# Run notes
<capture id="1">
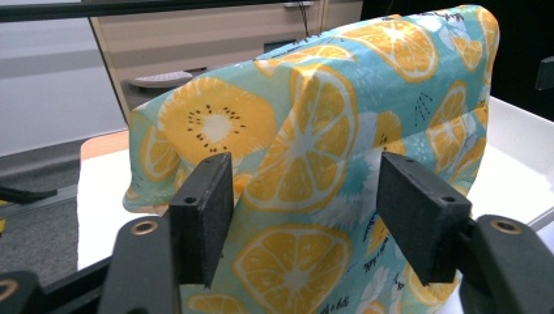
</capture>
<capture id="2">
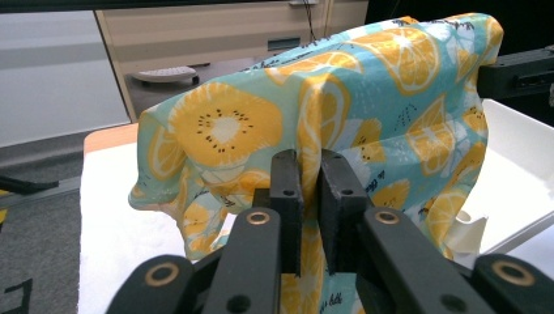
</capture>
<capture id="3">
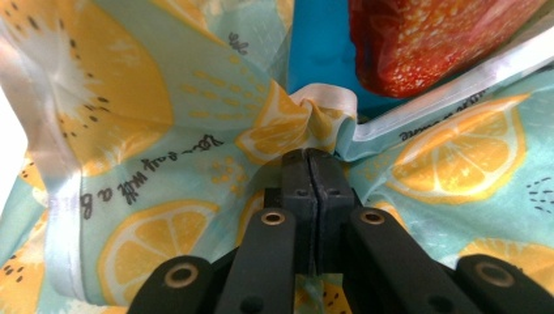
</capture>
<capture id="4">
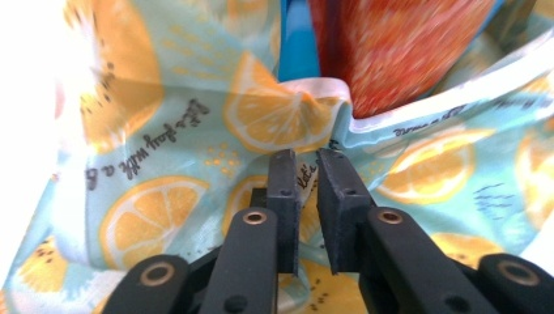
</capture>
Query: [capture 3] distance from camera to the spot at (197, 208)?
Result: About 9.8 centimetres.
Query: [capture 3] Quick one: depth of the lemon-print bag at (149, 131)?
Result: About 9.0 centimetres.
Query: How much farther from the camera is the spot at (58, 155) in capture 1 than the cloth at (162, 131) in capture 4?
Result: 126.4 centimetres.
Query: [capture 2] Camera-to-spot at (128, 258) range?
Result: About 31.1 centimetres.
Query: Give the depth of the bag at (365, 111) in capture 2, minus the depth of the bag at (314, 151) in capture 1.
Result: 2.6 centimetres.
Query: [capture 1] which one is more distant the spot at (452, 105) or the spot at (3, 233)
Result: The spot at (3, 233).
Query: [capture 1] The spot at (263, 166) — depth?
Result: About 9.4 centimetres.
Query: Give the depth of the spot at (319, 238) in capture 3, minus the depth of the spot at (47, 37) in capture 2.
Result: -103.5 centimetres.
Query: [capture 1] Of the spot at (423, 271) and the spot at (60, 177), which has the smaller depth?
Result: The spot at (423, 271).
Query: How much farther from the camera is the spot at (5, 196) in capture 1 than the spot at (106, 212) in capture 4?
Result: 98.6 centimetres.
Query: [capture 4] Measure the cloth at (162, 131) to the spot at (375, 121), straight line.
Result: About 7.3 centimetres.
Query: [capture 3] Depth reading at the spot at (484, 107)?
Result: About 11.4 centimetres.
